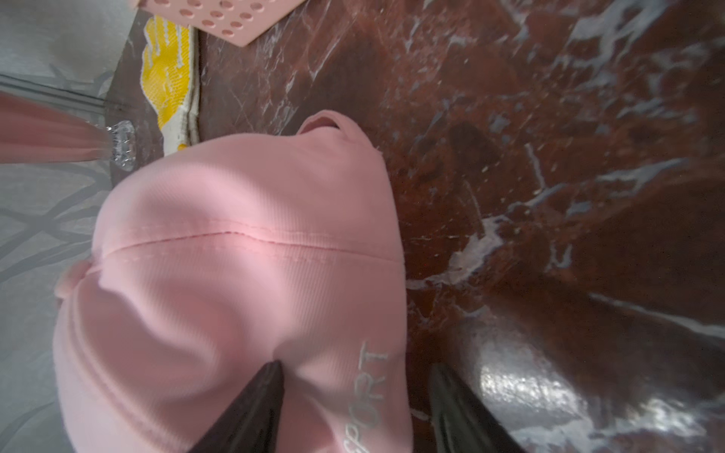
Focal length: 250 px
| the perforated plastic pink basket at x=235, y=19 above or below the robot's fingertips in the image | above |
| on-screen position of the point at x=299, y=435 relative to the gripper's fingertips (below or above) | below |
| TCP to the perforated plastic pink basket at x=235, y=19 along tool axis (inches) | 7.3 |
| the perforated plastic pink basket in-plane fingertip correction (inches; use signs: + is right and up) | [-3.8, 5.4] |
